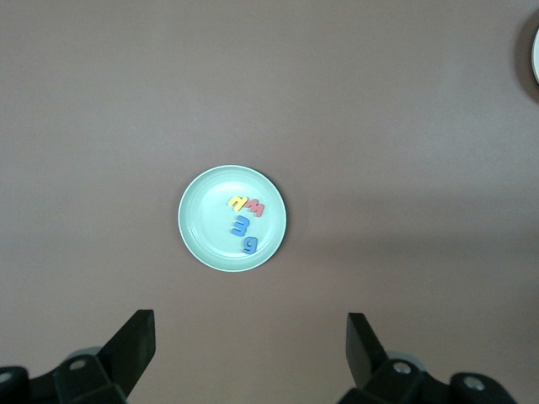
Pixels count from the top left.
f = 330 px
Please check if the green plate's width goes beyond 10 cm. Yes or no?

yes

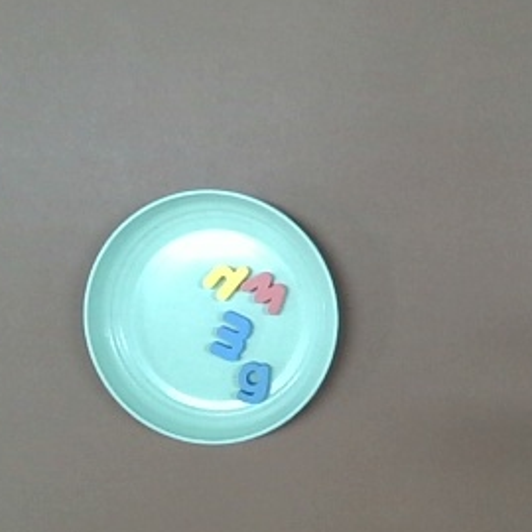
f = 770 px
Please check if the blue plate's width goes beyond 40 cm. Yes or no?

no

